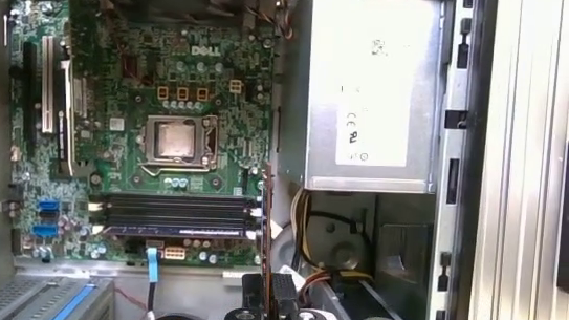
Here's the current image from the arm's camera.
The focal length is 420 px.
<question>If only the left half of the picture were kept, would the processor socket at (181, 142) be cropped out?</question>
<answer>no</answer>
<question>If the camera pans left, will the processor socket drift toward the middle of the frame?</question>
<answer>yes</answer>
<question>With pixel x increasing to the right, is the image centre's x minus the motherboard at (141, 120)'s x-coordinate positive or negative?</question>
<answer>positive</answer>
